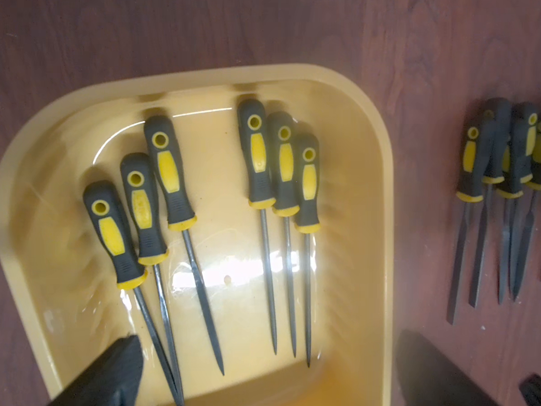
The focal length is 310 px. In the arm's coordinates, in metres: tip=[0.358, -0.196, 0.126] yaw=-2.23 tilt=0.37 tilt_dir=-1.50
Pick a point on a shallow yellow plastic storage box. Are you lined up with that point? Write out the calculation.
Shallow yellow plastic storage box: pixel (270, 397)
Where the gripper would land: (225, 213)
Gap right in the picture ≈ 0.029 m
Gap up in the picture ≈ -0.142 m
Picture right, in the arm's axes = (cos(yaw), sin(yaw)) = (cos(-2.23), sin(-2.23)) = (-0.612, -0.790)
Picture up, in the arm's axes = (-sin(yaw), cos(yaw)) = (0.790, -0.612)
Move = gap right × picture right + gap up × picture up = 0.029 × (-0.612, -0.790) + (-0.142) × (0.790, -0.612) = (-0.130, 0.064) m
Goal = tip + move = (0.358, -0.196) + (-0.130, 0.064) = (0.228, -0.132) m
Length of the move = √((-0.130)² + 0.064²) = 0.145 m
Lined up (within 0.02 m)? 0.145 ≥ 0.02, so no
